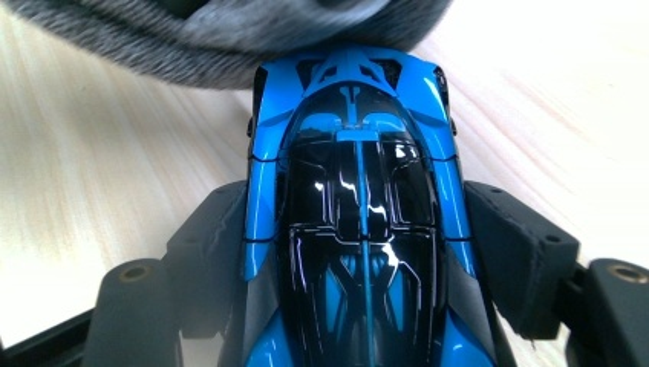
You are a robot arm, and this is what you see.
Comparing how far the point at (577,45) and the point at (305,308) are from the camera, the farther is the point at (577,45).
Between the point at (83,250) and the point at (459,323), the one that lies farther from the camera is the point at (83,250).
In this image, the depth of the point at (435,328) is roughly 7.1 cm.
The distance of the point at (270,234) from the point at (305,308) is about 1.9 cm.
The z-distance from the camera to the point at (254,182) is 8.4 cm.
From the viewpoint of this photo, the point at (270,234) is 7.8 cm away.
